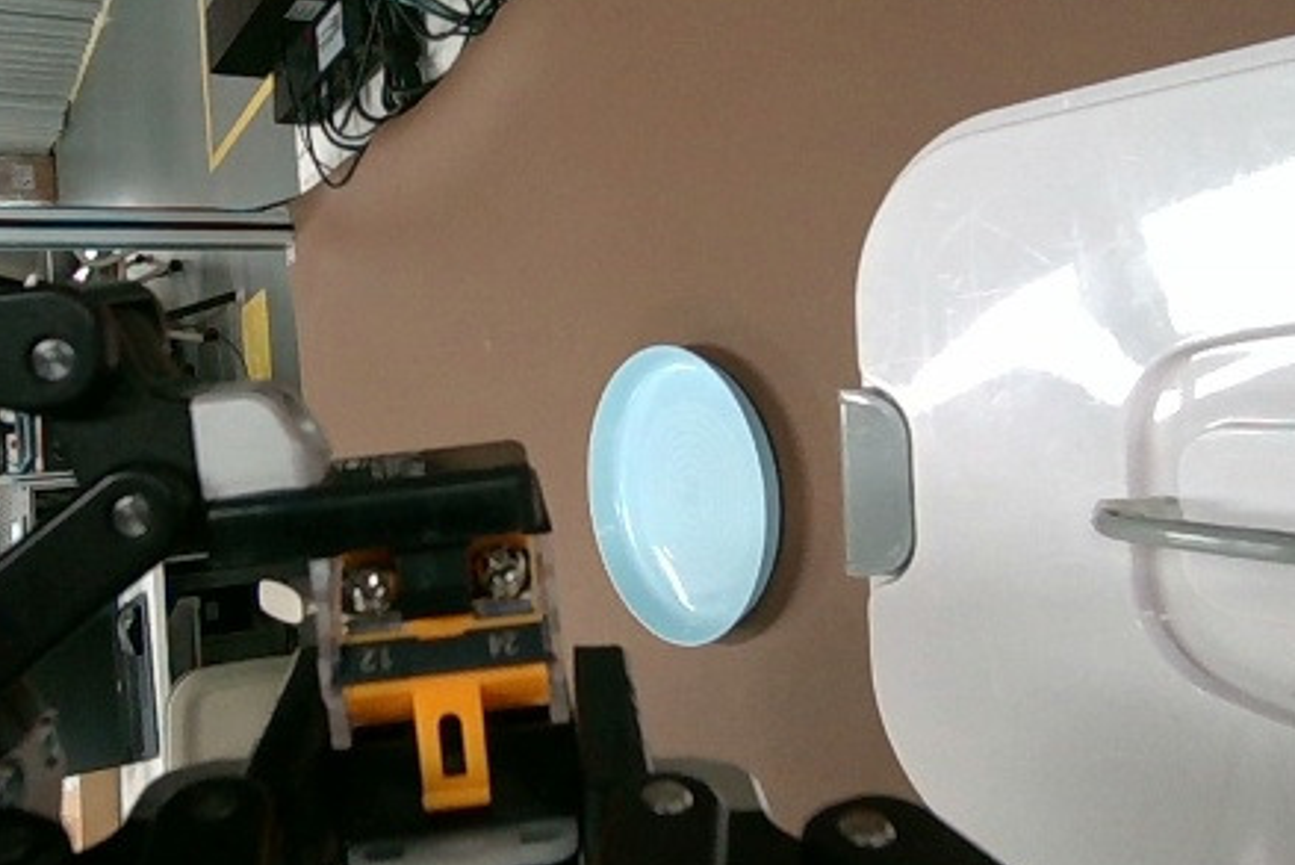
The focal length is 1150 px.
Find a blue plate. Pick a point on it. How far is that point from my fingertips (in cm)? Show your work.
Where the fingertips would meet: at (463, 707), depth: about 16.4 cm
Blue plate: at (685, 479), depth: about 70.9 cm
Ahead = object depth - fingertip depth = 70.9 - 16.4 = 54.5 cm
Right of the fingertips: about 10.2 cm
Down from the fingertips: about 5.7 cm
Total distance = sqrt(ahead^2 + right^2 + down^2) = sqrt(54.5^2 + 10.2^2 + 5.7^2) = 55.7 cm
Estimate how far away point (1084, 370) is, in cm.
32.4
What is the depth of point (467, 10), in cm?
96.3
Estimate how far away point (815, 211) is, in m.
0.62
